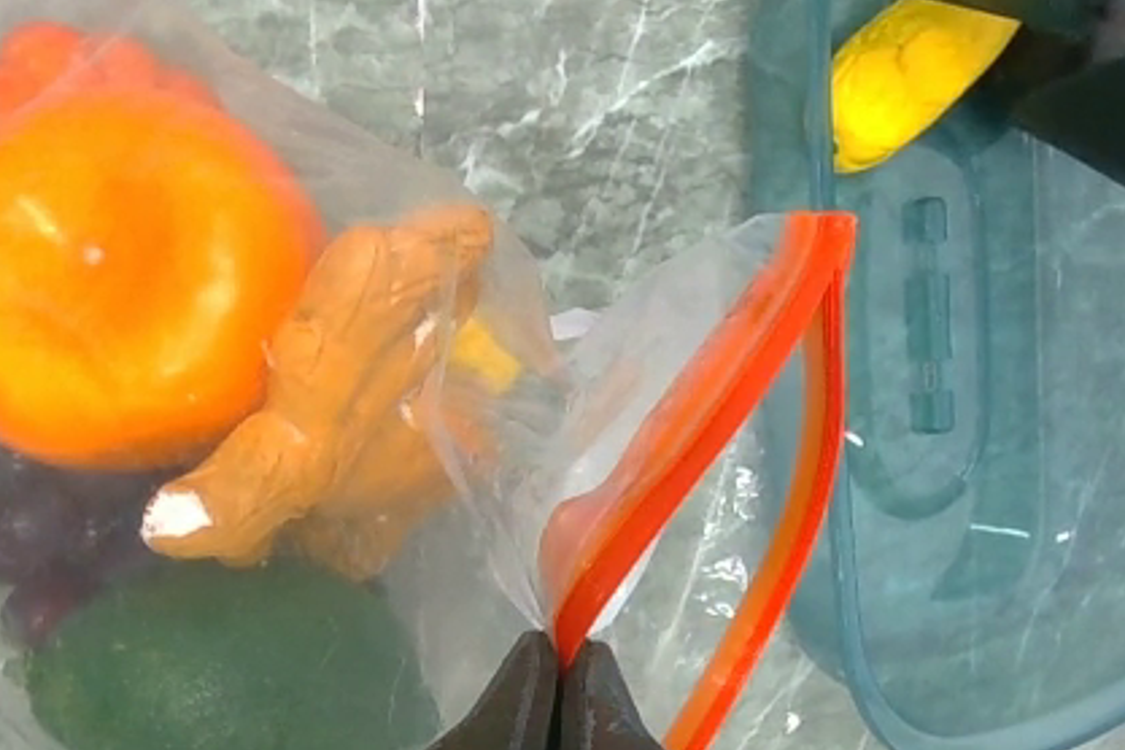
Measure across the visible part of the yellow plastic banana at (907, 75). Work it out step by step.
True span: about 4.7 cm
Edge pixels: (861, 29), (945, 112)
Apparent span = sqrt((945 - 861)^2 + (112 - 29)^2) = 118 px
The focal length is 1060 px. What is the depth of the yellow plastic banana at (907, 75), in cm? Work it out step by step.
Distance from the camera = focal length * true span / apparent span = 1060 * 4.7 / 118 = 42.2 cm
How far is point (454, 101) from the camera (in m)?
0.358
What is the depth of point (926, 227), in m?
0.477
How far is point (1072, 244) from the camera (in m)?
0.532
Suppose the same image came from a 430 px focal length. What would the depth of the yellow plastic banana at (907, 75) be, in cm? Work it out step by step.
Distance from the camera = focal length * true span / apparent span = 430 * 4.7 / 118 = 17.1 cm
